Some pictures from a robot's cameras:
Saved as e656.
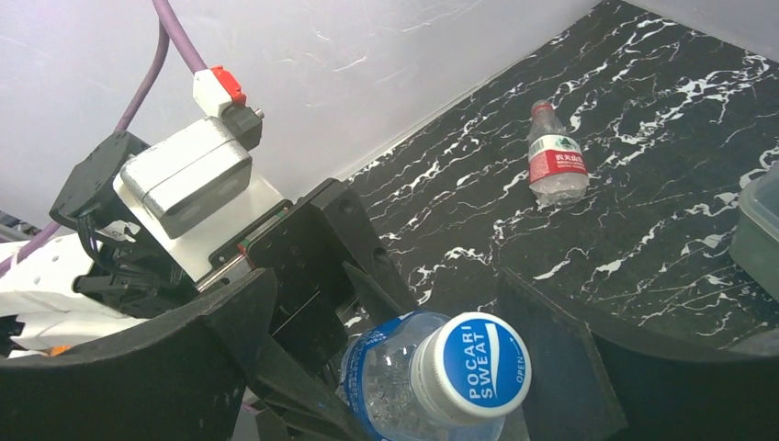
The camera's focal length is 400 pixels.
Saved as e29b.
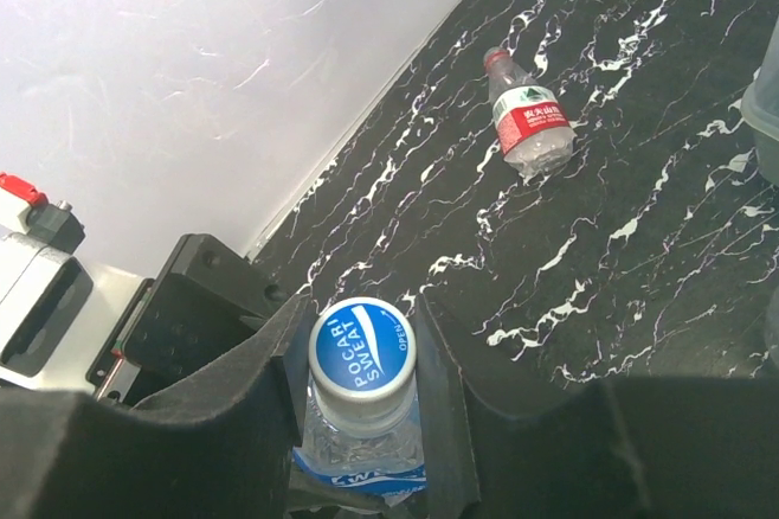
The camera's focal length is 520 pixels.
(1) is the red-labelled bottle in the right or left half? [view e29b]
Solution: right
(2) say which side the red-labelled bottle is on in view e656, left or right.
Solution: right
